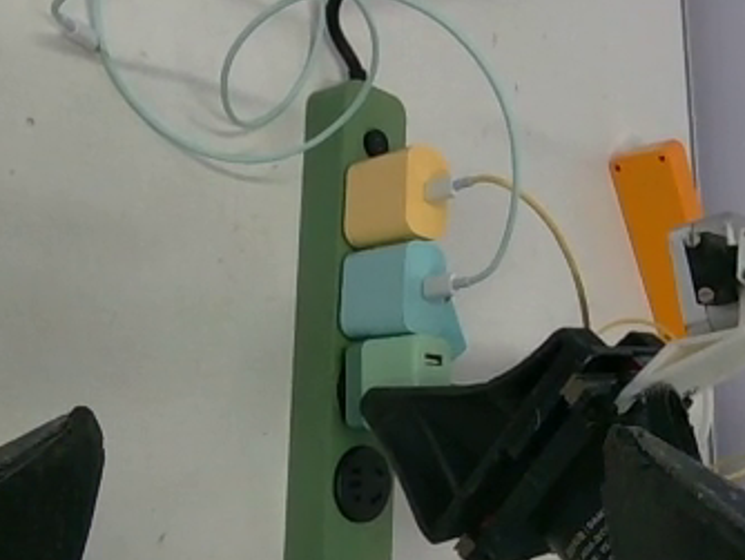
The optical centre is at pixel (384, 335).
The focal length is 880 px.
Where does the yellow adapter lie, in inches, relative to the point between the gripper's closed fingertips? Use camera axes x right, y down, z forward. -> (0.4, -3.2, 9.7)
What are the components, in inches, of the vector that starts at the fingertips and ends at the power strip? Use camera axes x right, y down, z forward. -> (-0.6, 2.0, 10.1)
